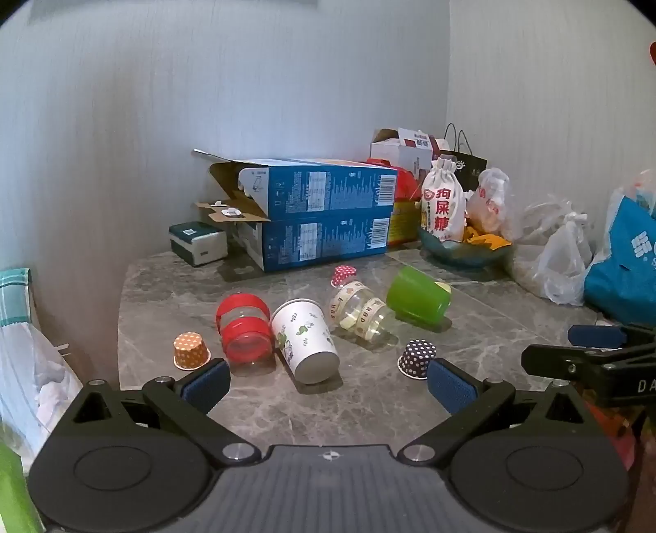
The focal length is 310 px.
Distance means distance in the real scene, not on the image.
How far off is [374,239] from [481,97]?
775 mm

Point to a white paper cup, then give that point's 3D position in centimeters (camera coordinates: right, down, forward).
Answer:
(306, 340), at (-2.2, 5.2, 31.8)

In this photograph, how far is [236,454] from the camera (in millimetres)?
59

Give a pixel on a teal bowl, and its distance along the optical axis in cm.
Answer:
(463, 250), 60.7 cm

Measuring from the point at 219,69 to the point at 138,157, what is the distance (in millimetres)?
288

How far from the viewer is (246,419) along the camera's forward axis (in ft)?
0.922

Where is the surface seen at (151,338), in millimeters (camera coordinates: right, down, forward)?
(-251, 67, 380)

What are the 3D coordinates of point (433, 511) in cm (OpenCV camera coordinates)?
(1.9, 3.9, 4.1)

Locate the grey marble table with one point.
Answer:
(369, 410)

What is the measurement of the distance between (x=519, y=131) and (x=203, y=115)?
3.221 feet

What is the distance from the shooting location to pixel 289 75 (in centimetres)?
65.9

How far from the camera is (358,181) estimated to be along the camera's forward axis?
0.601 m

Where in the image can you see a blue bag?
(627,267)

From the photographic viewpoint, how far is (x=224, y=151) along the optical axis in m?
0.668

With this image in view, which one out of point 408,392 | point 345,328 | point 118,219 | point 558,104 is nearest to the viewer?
point 408,392

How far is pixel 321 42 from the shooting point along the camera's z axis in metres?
0.649

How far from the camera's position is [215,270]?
59.0 centimetres

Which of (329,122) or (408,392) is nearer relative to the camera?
(408,392)

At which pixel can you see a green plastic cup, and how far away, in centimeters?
(418,297), 41.3 centimeters

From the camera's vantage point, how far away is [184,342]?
0.337 metres

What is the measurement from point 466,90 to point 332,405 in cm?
119.1
